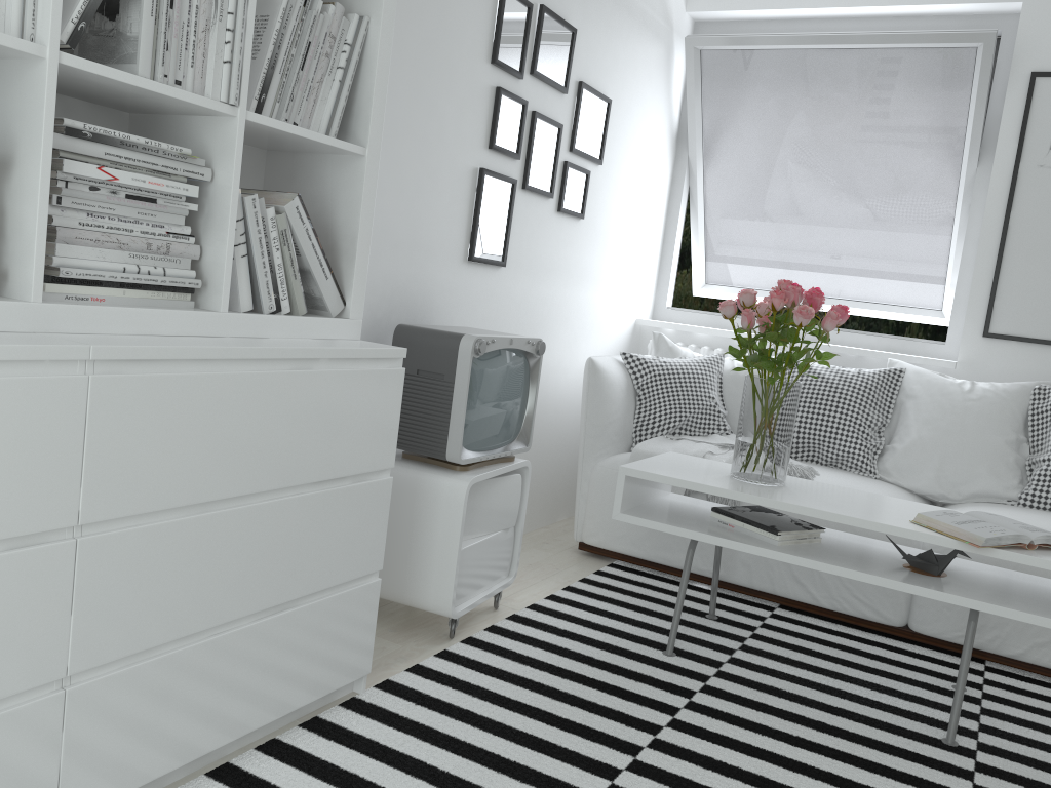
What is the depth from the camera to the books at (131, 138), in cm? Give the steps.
Edges: (55, 123), (189, 155)
Real size across the view ≈ 24.3 cm
Size in pixels = √((189 − 55)² + (155 − 123)²) = 138 px
Focal length ≈ 910 px
Distance = focal length × real size ÷ size in pixels = 910 × 24.3 ÷ 138 = 160.2 cm
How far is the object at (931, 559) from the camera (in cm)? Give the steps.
Edges: (888, 540), (967, 555)
Real size across the view ≈ 21.8 cm
Size in pixels = √((967 − 888)² + (555 − 540)²) = 80 px
Distance = focal length × real size ÷ size in pixels = 910 × 21.8 ÷ 80 = 248.0 cm
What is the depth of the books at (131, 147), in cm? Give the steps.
Edges: (54, 128), (205, 162)
Real size across the view ≈ 27.4 cm
Size in pixels = √((205 − 54)² + (162 − 128)²) = 155 px
Distance = focal length × real size ÷ size in pixels = 910 × 27.4 ÷ 155 = 160.9 cm
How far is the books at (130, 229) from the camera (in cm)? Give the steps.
Edges: (47, 219), (194, 239)
Real size across the view ≈ 26.7 cm
Size in pixels = √((194 − 47)² + (239 − 219)²) = 148 px
Distance = focal length × real size ÷ size in pixels = 910 × 26.7 ÷ 148 = 164.2 cm
